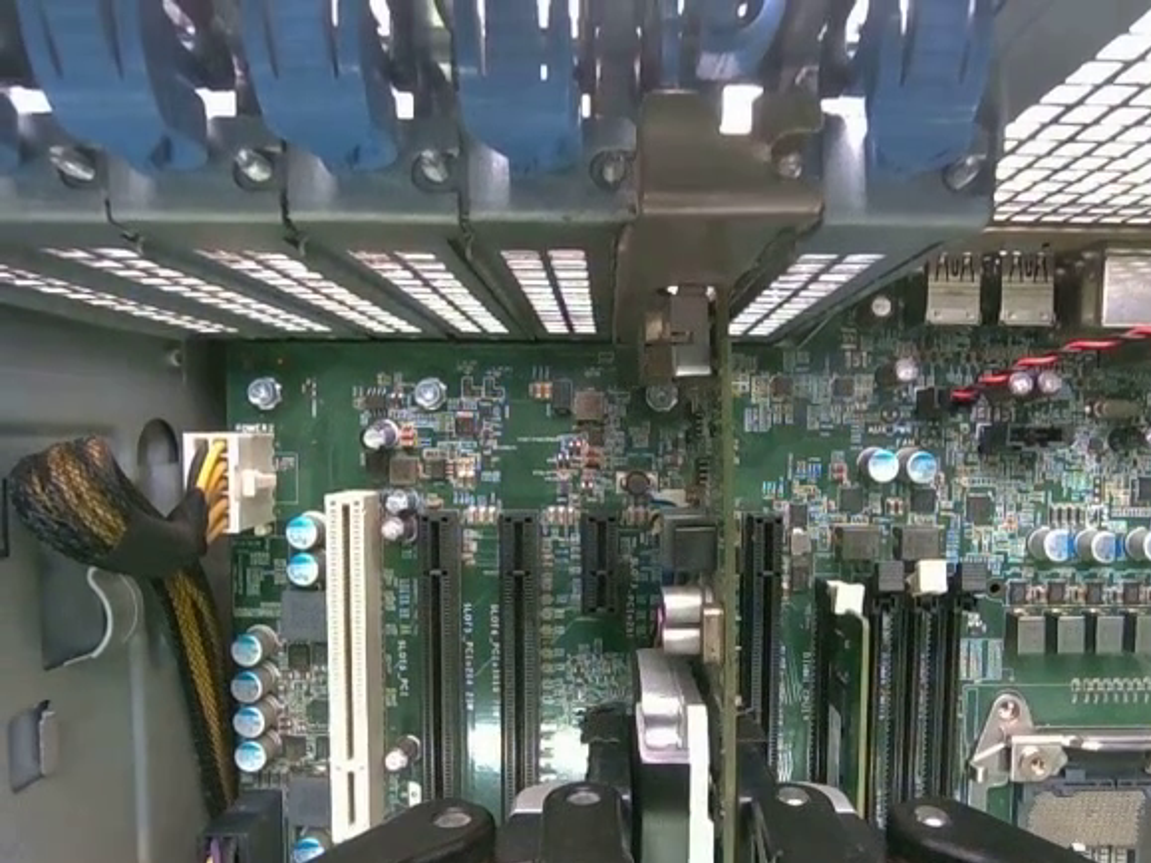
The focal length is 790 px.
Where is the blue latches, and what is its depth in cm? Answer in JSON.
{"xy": [505, 80], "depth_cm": 7.7}
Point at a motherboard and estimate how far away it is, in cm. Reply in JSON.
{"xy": [519, 426], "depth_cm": 20.0}
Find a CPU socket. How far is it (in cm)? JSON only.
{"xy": [1104, 798], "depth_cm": 20.7}
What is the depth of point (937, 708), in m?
0.20
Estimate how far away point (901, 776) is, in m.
0.21
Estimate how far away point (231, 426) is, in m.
0.20
